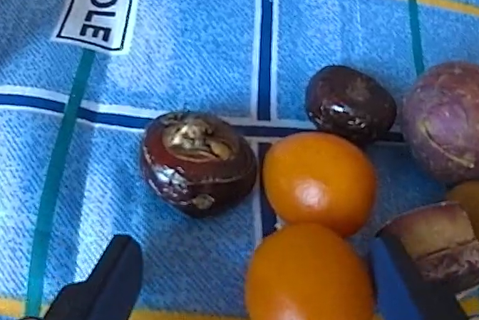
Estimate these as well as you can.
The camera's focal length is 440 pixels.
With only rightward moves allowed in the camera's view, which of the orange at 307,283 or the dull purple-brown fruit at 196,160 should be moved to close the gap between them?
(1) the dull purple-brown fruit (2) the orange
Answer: 1
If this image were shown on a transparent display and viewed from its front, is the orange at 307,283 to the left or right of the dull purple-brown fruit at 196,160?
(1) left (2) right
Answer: 2
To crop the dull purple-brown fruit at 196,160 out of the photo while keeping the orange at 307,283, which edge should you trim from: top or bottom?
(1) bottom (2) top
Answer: 2
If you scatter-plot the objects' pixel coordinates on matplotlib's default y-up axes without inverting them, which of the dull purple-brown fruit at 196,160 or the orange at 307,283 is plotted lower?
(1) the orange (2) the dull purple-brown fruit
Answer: 2
